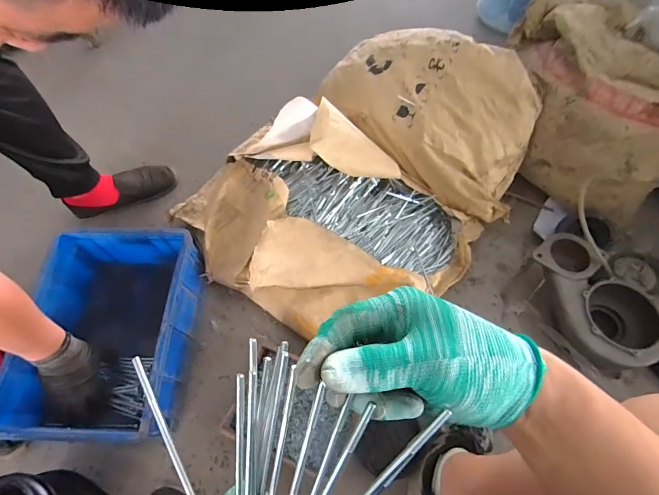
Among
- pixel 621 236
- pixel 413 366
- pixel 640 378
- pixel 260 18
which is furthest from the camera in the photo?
pixel 260 18

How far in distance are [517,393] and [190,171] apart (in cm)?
122.5

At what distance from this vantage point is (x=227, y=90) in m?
1.260

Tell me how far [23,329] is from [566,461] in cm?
67.8

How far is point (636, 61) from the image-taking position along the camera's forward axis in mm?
752

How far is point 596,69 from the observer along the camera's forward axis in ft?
2.431

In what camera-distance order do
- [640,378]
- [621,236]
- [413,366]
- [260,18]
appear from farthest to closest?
[260,18]
[621,236]
[640,378]
[413,366]

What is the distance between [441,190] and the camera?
2.764 ft

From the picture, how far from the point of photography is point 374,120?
2.879ft

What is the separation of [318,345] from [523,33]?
3.696 ft

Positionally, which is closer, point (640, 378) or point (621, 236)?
point (640, 378)

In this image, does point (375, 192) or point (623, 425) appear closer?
point (623, 425)

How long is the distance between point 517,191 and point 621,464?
0.837 m

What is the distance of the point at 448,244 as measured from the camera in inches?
34.00

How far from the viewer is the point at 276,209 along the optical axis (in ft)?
2.682

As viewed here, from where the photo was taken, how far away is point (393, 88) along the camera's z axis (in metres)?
0.839

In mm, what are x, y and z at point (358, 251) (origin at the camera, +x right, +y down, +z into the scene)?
(62, 9, 751)

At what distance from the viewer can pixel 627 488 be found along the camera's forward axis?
207 mm

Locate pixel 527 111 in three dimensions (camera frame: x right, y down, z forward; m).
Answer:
(0.435, -0.300, 0.788)

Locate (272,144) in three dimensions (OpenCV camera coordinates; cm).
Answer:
(-13.1, -23.7, 82.1)

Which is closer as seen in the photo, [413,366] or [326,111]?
[413,366]

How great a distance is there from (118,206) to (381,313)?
2.991 ft

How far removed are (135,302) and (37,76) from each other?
42.33 inches
